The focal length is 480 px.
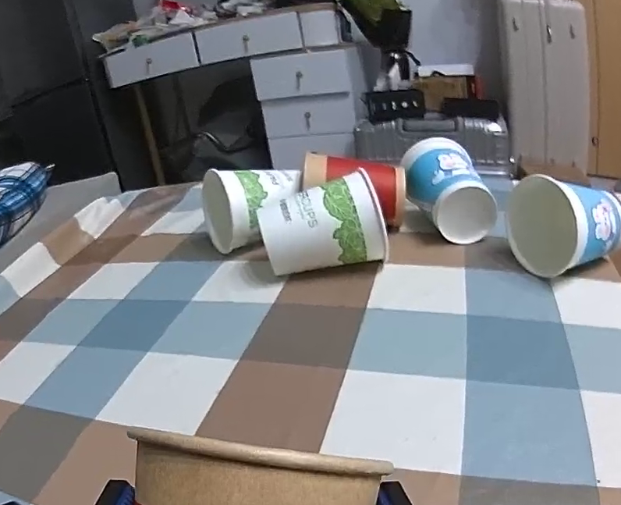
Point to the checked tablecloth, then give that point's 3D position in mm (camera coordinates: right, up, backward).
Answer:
[477,387], at (87, -65, -229)

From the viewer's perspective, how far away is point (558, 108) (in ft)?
4.649

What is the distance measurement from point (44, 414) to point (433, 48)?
6.694ft

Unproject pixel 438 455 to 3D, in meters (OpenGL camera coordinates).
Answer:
(0.058, -0.086, -0.192)

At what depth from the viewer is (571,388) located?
0.219 metres

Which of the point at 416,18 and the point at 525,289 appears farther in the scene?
the point at 416,18

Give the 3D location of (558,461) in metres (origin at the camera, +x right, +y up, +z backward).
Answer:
(0.113, -0.085, -0.179)

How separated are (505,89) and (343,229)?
1468mm

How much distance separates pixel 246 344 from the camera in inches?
11.17

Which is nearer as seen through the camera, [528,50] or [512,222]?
[512,222]

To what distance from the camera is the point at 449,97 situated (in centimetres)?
146.1

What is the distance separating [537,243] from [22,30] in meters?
2.220

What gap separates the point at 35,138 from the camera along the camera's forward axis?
1952mm

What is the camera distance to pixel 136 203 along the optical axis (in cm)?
56.3

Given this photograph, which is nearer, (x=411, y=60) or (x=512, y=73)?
(x=512, y=73)

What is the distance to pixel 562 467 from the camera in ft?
0.575

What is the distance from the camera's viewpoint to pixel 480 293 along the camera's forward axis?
31.0cm

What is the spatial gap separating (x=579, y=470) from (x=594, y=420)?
3.5 centimetres
